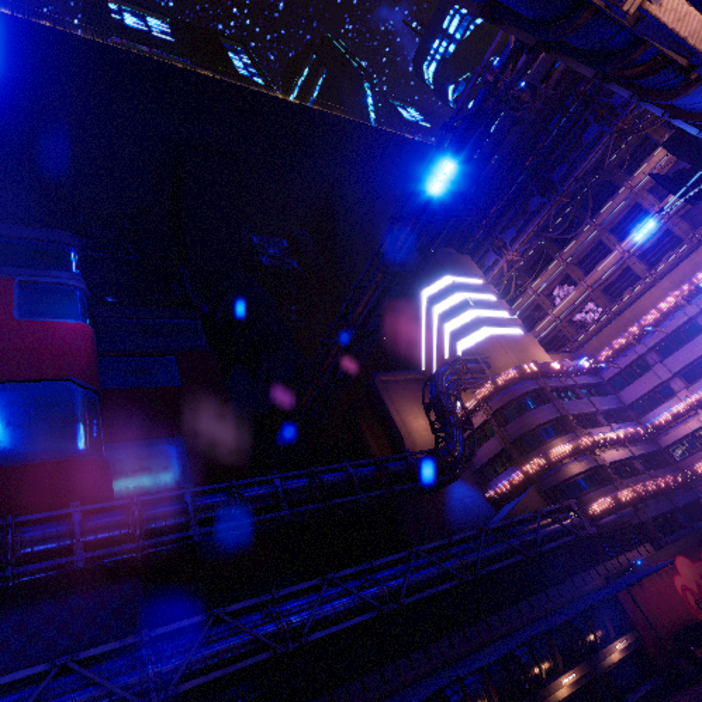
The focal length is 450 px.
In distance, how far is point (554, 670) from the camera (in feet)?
76.2

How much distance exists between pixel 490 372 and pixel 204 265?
4096cm

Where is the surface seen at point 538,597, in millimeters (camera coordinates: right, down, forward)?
(10346, 13767, 25049)

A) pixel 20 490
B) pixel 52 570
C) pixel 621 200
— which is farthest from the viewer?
pixel 621 200

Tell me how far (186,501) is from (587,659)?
22637 millimetres

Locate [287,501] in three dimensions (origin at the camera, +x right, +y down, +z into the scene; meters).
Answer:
(-3.67, 8.63, 25.03)

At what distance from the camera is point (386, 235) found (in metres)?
26.3

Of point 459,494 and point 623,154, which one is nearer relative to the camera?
point 459,494

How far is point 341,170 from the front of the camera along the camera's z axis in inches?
3002

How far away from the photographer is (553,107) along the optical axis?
51779 millimetres

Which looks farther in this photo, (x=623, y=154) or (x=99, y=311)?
(x=623, y=154)

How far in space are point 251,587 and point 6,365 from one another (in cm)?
2046

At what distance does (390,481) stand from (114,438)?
20684mm

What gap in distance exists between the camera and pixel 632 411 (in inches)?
1767

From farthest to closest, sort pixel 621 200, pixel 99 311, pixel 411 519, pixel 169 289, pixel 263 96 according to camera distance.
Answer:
pixel 263 96
pixel 169 289
pixel 621 200
pixel 99 311
pixel 411 519

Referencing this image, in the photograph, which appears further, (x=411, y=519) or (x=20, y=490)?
(x=411, y=519)

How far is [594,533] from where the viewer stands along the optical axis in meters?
30.8

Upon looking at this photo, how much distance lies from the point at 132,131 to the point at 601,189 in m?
58.1

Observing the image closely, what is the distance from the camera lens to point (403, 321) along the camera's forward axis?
52214mm

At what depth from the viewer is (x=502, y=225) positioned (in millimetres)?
57849

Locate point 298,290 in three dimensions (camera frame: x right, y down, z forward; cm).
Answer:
(-877, -974, 7408)

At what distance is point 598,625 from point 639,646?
2.94m

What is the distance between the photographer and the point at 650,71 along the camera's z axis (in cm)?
840
